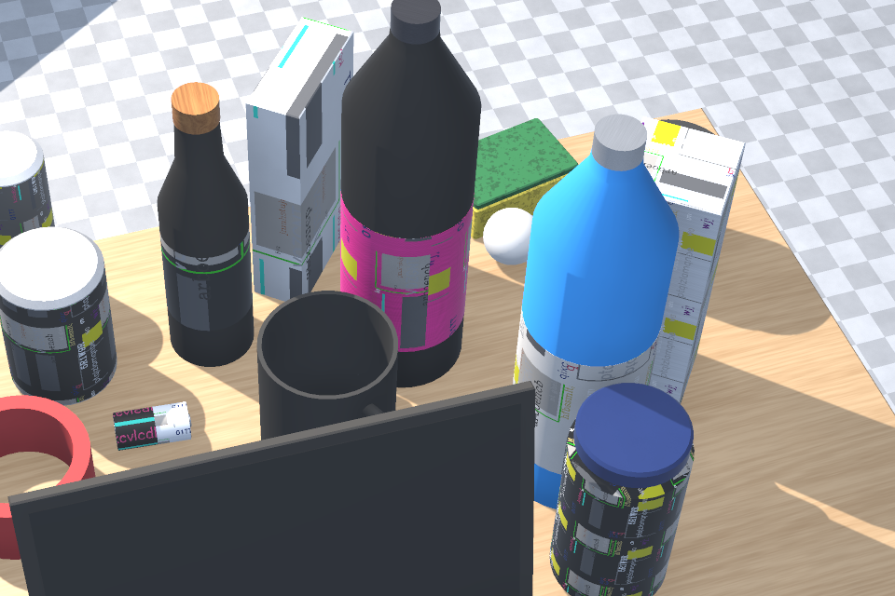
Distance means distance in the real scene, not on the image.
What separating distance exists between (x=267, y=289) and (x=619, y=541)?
0.359 meters

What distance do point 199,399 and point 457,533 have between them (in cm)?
26.1

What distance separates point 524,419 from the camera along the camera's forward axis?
3.645ft

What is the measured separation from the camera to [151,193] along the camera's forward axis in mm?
2478

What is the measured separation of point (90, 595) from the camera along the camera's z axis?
1085 mm

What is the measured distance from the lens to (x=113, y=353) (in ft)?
4.320

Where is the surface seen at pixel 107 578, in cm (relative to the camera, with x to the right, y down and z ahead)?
(-19.4, 16.0, 108.1)

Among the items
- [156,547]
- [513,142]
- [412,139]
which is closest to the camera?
[156,547]

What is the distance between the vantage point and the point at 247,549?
1.102m

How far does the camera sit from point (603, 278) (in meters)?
1.100

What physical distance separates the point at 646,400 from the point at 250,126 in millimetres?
327

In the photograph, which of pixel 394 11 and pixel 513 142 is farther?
pixel 513 142

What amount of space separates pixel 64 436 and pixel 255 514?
0.728ft

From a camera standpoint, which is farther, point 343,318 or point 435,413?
point 343,318

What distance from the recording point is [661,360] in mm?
1285

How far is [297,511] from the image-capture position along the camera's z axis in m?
1.097

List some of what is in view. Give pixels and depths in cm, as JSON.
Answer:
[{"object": "bottle", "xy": [410, 188], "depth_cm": 118.7}]

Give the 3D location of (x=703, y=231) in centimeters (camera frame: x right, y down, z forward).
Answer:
(16.0, -4.2, 118.4)
